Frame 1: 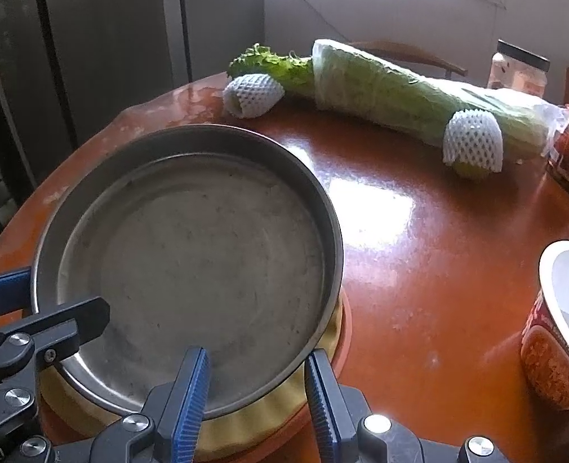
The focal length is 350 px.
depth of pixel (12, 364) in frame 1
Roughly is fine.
7 centimetres.
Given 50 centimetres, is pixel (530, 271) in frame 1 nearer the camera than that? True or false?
True.
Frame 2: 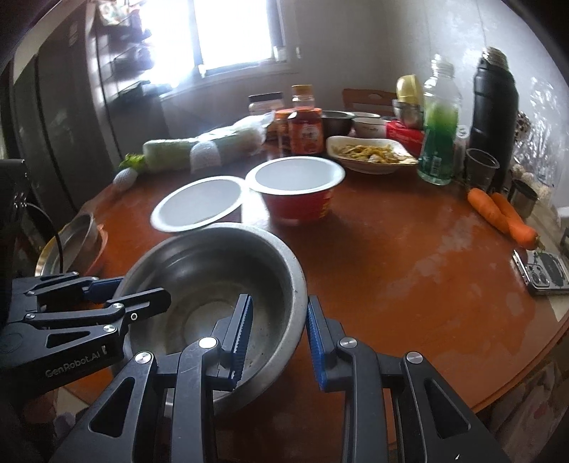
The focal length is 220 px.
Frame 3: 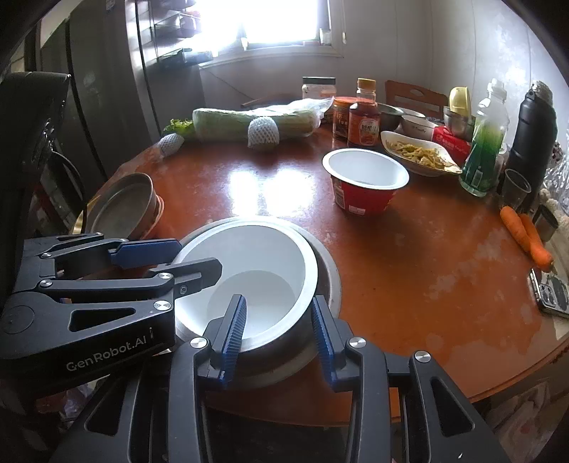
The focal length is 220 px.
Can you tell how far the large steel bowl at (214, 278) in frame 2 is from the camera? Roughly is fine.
17 centimetres.
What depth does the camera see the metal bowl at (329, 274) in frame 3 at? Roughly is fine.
15 centimetres.
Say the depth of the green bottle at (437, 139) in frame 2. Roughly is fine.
26 centimetres.
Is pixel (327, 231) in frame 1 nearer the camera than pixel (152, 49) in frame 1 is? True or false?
True.
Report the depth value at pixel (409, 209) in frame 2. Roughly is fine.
25 centimetres.
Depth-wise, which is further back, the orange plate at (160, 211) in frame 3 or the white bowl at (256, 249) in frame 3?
The orange plate.
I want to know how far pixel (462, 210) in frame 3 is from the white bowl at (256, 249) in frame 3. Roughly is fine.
32 centimetres.
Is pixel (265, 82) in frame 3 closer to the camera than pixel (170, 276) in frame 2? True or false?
False.
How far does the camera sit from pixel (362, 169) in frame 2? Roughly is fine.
33 centimetres.
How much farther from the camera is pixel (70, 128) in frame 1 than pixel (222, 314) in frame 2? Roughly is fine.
86 centimetres.
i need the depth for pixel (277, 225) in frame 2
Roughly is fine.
25 centimetres.
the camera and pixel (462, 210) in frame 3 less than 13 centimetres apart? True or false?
False.
